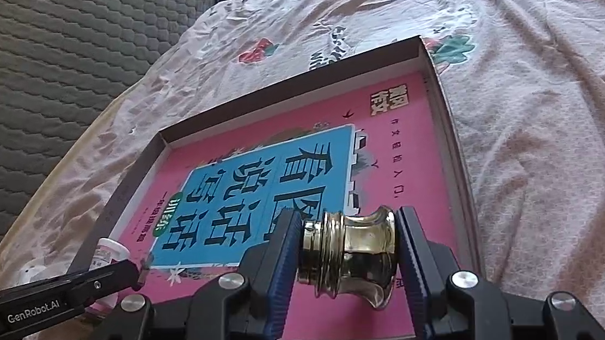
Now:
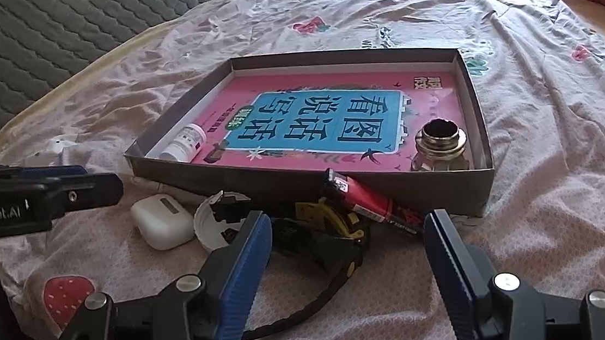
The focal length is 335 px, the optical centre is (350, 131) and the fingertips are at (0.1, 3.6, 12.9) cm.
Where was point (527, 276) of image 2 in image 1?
out of view
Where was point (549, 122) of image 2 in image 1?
[581, 118]
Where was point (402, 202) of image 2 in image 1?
out of view
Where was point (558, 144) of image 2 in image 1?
out of view
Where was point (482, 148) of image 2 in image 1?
[463, 226]
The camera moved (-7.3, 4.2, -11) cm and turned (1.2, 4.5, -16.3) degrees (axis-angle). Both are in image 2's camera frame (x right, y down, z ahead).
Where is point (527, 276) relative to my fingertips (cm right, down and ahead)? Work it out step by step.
Match in image 1: out of view, so can't triangulate
Estimated depth: about 16.0 cm
Right of the camera: about 10.2 cm
Down from the camera: about 8.3 cm
Offset = (right, down, depth) - fingertips = (10.2, 8.3, 16.0) - (0.1, 3.6, 12.9) = (10.1, 4.7, 3.1) cm
Between the fingers? no
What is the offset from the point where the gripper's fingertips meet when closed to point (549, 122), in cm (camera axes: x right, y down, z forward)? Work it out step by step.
Match in image 1: (581, 118)
Lens distortion: too large to triangulate
Estimated depth: about 28.5 cm
Right of the camera: about 19.5 cm
Down from the camera: about -0.8 cm
Offset = (right, down, depth) - fingertips = (19.5, -0.8, 28.5) - (0.1, 3.6, 12.9) = (19.4, -4.4, 15.6) cm
Between the fingers? no
